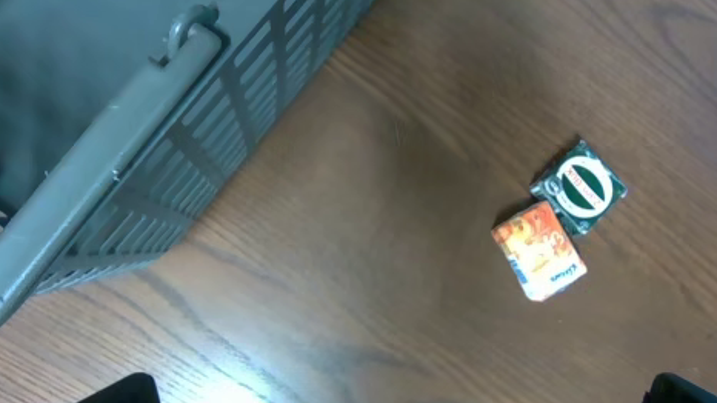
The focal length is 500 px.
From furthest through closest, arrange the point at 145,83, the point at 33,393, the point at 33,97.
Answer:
the point at 33,97, the point at 33,393, the point at 145,83

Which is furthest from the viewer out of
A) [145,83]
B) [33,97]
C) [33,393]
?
[33,97]

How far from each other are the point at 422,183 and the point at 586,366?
0.228m

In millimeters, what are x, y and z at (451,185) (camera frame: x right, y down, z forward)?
(87, -15, 459)

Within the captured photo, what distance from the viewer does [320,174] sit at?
453mm

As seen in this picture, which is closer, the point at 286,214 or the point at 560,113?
the point at 286,214

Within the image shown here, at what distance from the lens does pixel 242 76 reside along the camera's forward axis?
259mm

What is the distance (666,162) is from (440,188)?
0.235 meters

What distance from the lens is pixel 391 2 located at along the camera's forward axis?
1.597 feet

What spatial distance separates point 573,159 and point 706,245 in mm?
173

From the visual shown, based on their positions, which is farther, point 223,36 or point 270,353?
point 270,353

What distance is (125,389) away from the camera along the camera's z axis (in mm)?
88

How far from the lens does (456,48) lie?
483 millimetres

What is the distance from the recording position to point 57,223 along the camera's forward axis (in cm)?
16.8

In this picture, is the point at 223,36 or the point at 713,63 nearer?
the point at 223,36

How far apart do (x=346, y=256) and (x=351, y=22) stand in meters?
0.198

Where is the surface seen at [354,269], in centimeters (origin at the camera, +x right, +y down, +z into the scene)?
(-0.3, 6.1, 44.0)

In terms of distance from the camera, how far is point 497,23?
1.611ft

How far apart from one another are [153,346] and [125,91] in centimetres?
30.1

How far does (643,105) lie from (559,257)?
197mm

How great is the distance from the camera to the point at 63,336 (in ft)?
1.364

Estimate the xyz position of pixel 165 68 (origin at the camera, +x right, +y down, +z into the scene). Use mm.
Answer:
(-65, -45, 178)

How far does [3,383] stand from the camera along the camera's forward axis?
40.7 cm
